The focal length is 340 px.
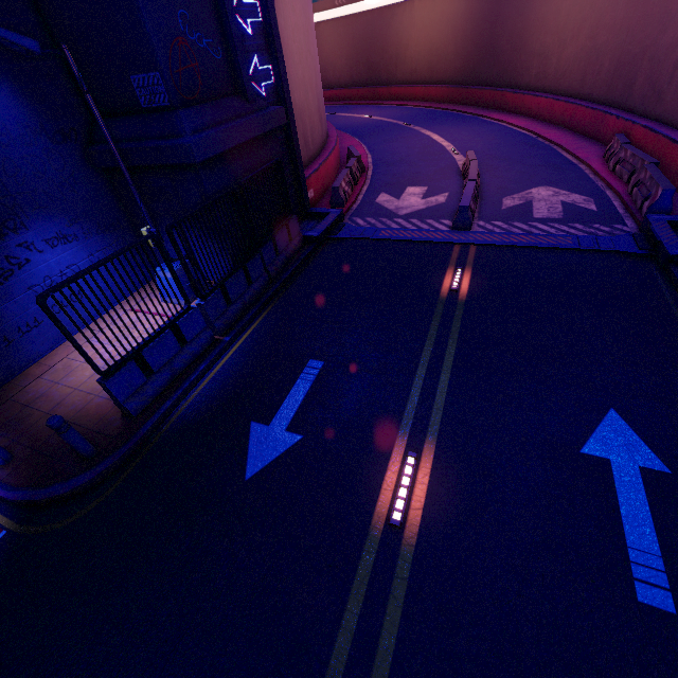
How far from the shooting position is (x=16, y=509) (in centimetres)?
586

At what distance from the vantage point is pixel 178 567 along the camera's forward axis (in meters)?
4.85

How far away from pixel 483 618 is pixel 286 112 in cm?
1384

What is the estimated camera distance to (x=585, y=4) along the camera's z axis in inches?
701

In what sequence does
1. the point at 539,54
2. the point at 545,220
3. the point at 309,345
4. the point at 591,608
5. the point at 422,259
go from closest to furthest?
the point at 591,608 → the point at 309,345 → the point at 422,259 → the point at 545,220 → the point at 539,54

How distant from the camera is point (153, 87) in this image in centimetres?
783

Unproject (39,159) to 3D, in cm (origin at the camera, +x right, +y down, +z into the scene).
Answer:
(-716, -430, 811)

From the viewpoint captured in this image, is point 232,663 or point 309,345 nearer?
point 232,663

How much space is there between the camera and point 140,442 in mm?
6488

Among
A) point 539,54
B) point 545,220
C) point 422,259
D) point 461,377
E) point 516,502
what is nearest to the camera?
point 516,502

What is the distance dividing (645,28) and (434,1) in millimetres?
22196

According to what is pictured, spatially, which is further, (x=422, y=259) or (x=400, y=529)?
(x=422, y=259)

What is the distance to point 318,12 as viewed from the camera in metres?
38.4

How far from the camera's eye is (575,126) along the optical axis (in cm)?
1866

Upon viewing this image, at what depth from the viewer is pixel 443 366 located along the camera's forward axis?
7121 millimetres

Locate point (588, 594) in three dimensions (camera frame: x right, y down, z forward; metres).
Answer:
(2.99, 3.07, 4.07)

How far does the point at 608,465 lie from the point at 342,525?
415 centimetres

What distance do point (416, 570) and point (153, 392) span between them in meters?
5.92

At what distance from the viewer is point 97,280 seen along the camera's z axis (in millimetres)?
9781

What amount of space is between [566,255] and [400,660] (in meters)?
10.2

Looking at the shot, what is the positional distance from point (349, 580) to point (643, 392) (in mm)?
5964

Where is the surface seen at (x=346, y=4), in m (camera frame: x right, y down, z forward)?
(0.84, -35.46, 35.97)
